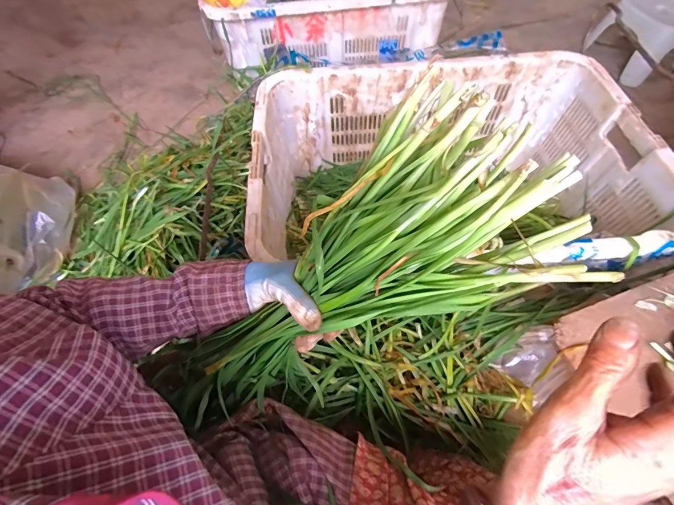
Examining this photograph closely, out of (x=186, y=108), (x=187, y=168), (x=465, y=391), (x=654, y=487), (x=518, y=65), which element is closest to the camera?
(x=654, y=487)

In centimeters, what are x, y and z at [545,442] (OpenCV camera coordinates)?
(11.1, 10.2, 17.9)

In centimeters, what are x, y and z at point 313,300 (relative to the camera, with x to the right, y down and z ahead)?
(-2.1, 4.4, 31.1)

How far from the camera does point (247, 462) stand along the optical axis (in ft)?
1.122

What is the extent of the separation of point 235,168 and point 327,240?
57.4 centimetres

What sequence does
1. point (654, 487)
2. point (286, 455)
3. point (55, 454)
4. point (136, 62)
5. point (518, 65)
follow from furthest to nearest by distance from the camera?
point (136, 62)
point (518, 65)
point (286, 455)
point (55, 454)
point (654, 487)

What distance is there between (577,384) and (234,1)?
1.032 meters

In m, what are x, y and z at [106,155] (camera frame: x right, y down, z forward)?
(-0.730, -0.307, 1.062)

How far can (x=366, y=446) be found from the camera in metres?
0.402

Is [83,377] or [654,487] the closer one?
[654,487]

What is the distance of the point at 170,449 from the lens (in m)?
0.231

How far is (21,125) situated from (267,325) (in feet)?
4.577

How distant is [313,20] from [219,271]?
0.818 meters

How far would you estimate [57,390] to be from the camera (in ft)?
0.659

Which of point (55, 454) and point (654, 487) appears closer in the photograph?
point (654, 487)

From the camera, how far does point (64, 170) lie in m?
1.025

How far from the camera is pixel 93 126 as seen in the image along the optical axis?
113.1 centimetres

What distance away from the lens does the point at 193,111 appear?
3.921ft

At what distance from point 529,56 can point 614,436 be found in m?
0.756

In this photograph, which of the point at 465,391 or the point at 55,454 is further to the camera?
the point at 465,391

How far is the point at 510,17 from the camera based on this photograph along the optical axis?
1.462 meters

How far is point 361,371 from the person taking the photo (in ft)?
1.703

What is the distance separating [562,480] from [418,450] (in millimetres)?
370
